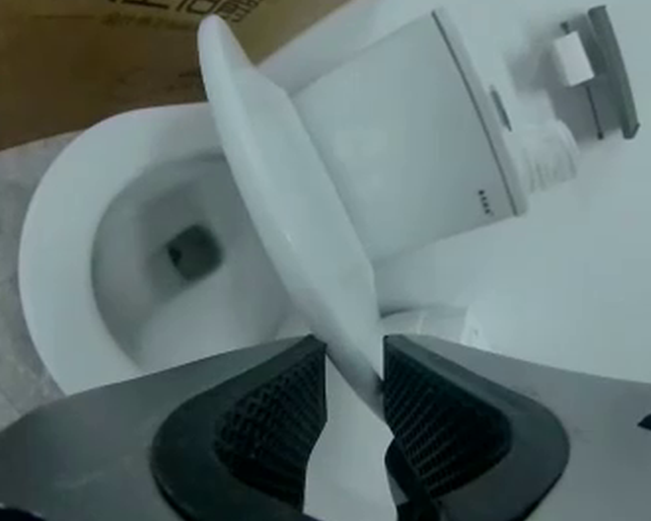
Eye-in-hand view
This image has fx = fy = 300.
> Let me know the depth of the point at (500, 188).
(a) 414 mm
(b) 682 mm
(a)
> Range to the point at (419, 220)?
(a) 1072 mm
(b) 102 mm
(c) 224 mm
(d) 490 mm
(d)
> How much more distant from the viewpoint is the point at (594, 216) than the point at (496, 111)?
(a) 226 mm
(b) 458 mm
(a)
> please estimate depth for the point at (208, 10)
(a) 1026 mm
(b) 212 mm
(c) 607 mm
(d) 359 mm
(d)
